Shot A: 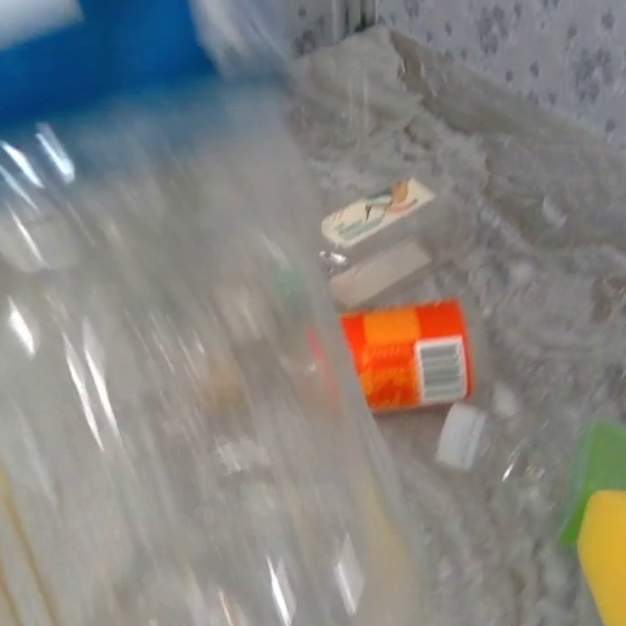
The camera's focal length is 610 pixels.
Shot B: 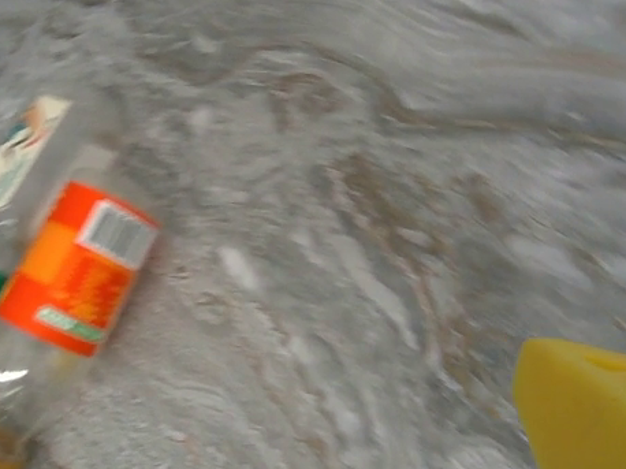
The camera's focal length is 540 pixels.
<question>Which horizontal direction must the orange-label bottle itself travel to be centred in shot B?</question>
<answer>right</answer>
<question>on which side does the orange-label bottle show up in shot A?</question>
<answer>right</answer>
